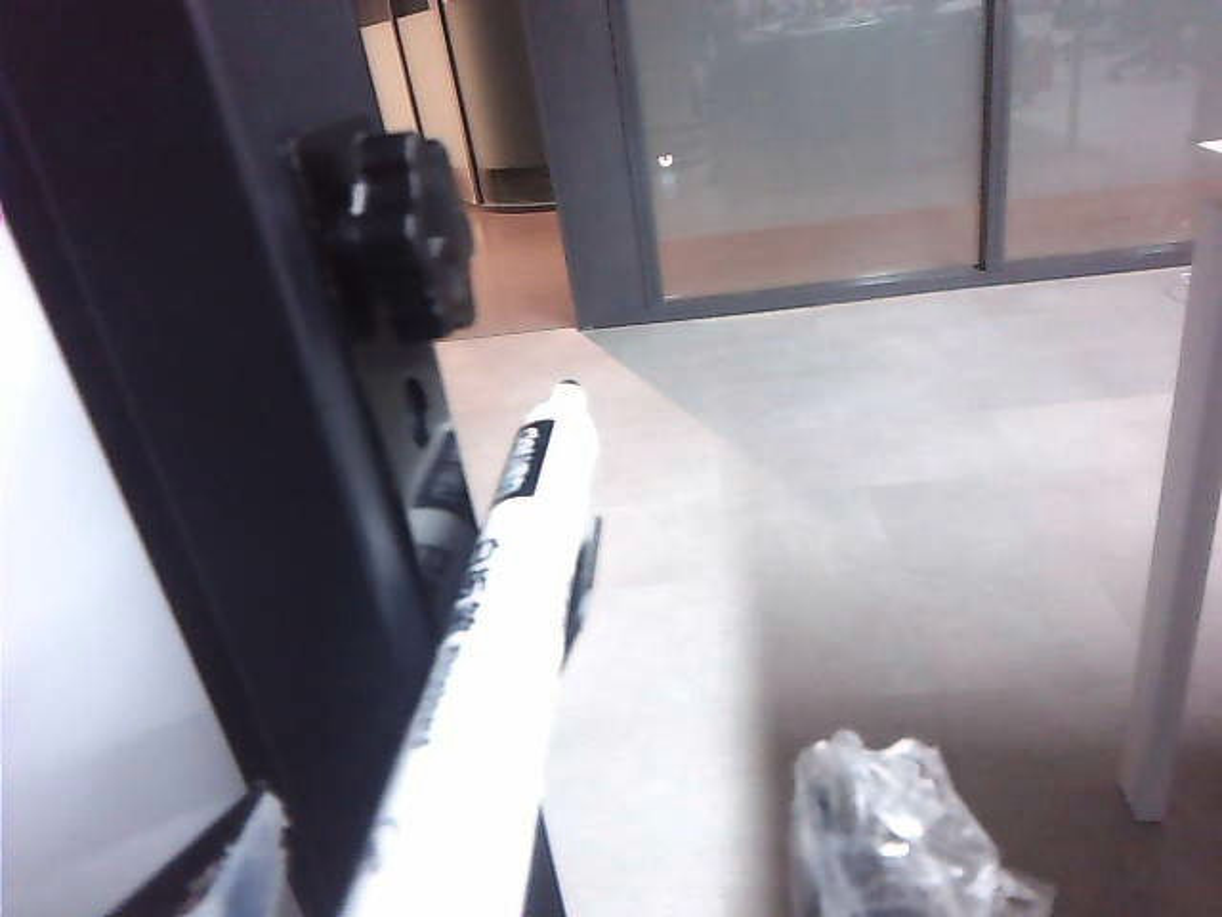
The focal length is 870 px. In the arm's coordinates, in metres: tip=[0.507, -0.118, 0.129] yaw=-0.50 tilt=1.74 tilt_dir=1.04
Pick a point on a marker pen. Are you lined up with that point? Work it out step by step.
Marker pen: pixel (506, 595)
Spot straight below the gripper: (540, 793)
Offset right in the image ≈ -0.003 m
Offset up in the image ≈ 0.019 m
Image right, in the arm's axes = (cos(yaw), sin(yaw)) = (cos(-0.50), sin(-0.50)) = (0.878, -0.479)
Image up, in the arm's axes = (-sin(yaw), cos(yaw)) = (0.479, 0.878)
Move = offset right × image right + offset up × image up = -0.003 × (0.878, -0.479) + 0.019 × (0.479, 0.878) = (0.006, 0.018) m
Target = tip + move = (0.507, -0.118) + (0.006, 0.018) = (0.513, -0.100) m
Length of the move = √(0.006² + 0.018²) = 0.019 m
Lined up (within 0.02 m)? 0.019 < 0.02, so yes
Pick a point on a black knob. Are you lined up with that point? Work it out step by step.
Black knob: pixel (392, 218)
Spot straight below the gripper: (540, 793)
Offset right in the image ≈ -0.006 m
Offset up in the image ≈ 0.015 m
Image right, in the arm's axes = (cos(yaw), sin(yaw)) = (cos(-0.50), sin(-0.50)) = (0.878, -0.479)
Image up, in the arm's axes = (-sin(yaw), cos(yaw)) = (0.479, 0.878)
Move = offset right × image right + offset up × image up = -0.006 × (0.878, -0.479) + 0.015 × (0.479, 0.878) = (0.002, 0.016) m
Target = tip + move = (0.507, -0.118) + (0.002, 0.016) = (0.509, -0.102) m
Length of the move = √(0.002² + 0.016²) = 0.016 m
Lined up (within 0.02 m)? 0.016 < 0.02, so yes
